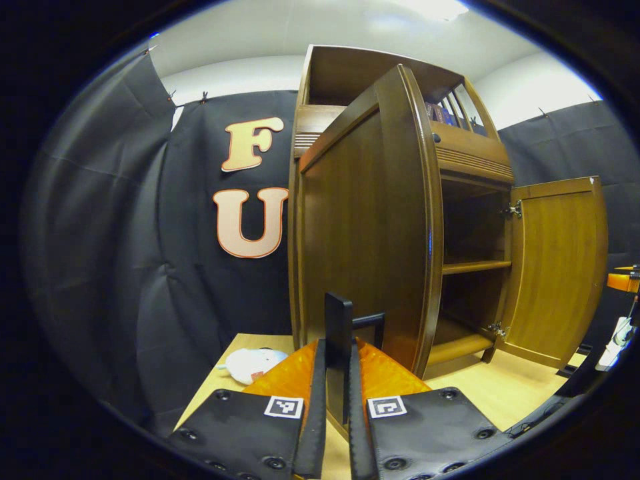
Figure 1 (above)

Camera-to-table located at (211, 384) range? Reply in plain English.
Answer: The table located at (211, 384) is at a depth of 40.4 centimetres.
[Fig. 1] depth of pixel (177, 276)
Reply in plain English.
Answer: Pixel (177, 276) appears at a camera distance of 79.2 centimetres.
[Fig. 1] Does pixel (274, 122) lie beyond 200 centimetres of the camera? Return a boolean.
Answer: False
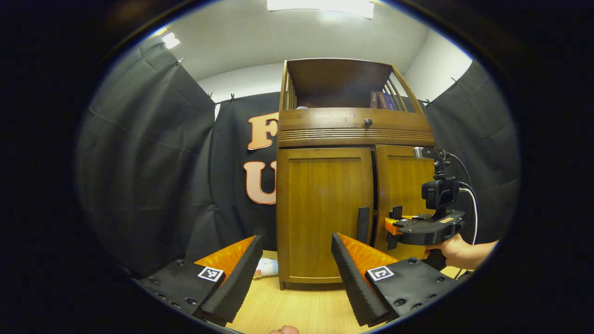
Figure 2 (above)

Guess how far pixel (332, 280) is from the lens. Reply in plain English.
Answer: The camera is separated from pixel (332, 280) by 36.7 centimetres.
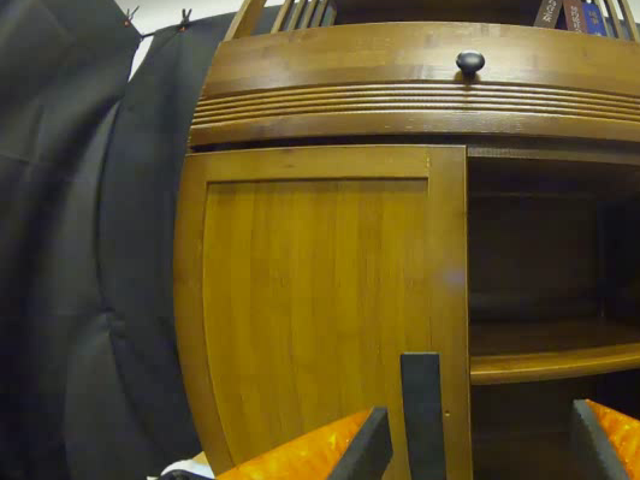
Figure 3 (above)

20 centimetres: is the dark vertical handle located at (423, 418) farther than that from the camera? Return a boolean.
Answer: True
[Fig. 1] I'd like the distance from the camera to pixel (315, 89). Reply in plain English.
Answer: The image puts pixel (315, 89) at a depth of 69.6 centimetres.
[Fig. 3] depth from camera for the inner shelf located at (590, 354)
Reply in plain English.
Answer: The z-distance from the camera to the inner shelf located at (590, 354) is 27.6 centimetres.
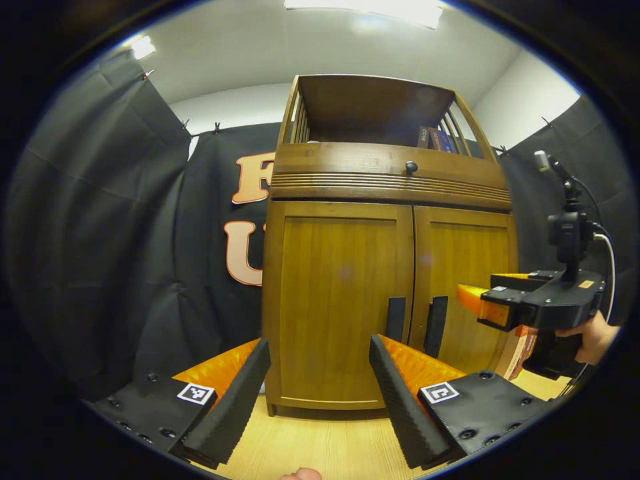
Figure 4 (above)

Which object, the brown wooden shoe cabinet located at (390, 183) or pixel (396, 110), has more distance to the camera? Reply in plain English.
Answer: Of the brown wooden shoe cabinet located at (390, 183) and pixel (396, 110), the one farther from the camera is pixel (396, 110).
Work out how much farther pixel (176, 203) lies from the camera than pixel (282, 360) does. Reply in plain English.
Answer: The depth gap between pixel (282, 360) and the farther pixel (176, 203) is 54.5 centimetres.
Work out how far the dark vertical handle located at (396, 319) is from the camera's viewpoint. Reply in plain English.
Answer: The range from the camera to the dark vertical handle located at (396, 319) is 33.4 centimetres.
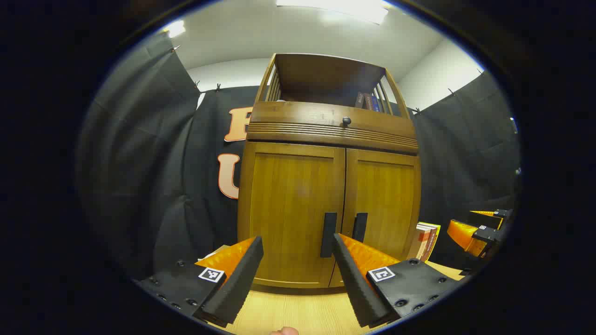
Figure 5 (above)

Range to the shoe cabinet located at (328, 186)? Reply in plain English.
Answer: In this image, the depth of the shoe cabinet located at (328, 186) is roughly 38.5 centimetres.
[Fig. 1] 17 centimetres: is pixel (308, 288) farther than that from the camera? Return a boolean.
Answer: True
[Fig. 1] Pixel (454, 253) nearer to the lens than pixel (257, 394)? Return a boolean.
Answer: False
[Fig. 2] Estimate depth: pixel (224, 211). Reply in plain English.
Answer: The distance from the camera to pixel (224, 211) is 95.4 centimetres.
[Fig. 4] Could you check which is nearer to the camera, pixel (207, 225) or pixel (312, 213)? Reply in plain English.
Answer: Between pixel (207, 225) and pixel (312, 213), the one closer to the camera is pixel (312, 213).
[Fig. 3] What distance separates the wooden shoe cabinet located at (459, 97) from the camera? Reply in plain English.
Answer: The depth of the wooden shoe cabinet located at (459, 97) is 31.7 centimetres.
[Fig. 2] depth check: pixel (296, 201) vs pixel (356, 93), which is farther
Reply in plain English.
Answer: Measured from the camera, the farther of pixel (296, 201) and pixel (356, 93) is pixel (356, 93).
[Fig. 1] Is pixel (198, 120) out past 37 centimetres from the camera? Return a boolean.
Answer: True
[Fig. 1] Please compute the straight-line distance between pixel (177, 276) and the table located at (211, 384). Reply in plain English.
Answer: As the crow flies, pixel (177, 276) to the table located at (211, 384) is 57.6 centimetres.
